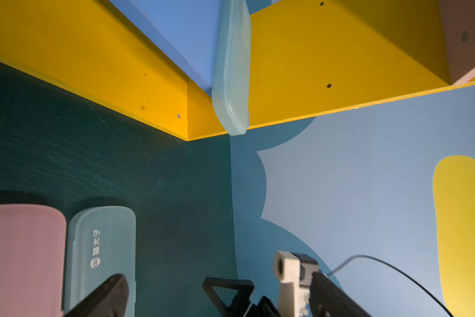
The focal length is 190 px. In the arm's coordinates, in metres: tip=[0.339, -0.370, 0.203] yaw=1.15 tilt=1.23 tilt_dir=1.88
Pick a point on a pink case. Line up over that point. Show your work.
Pink case: pixel (11, 238)
Going straight down, the gripper lands at: (45, 249)
Offset right in the image ≈ -0.024 m
Offset up in the image ≈ 0.011 m
Image right, in the arm's axes = (cos(yaw), sin(yaw)) = (cos(1.15), sin(1.15)) = (0.408, 0.913)
Image up, in the arm's axes = (-sin(yaw), cos(yaw)) = (-0.913, 0.408)
Move = offset right × image right + offset up × image up = -0.024 × (0.408, 0.913) + 0.011 × (-0.913, 0.408) = (-0.020, -0.017) m
Goal = tip + move = (0.339, -0.370) + (-0.020, -0.017) = (0.319, -0.387) m
Length of the move = √((-0.020)² + (-0.017)²) = 0.026 m
Lined up before the move (within 0.02 m)? 0.026 ≥ 0.02, so no
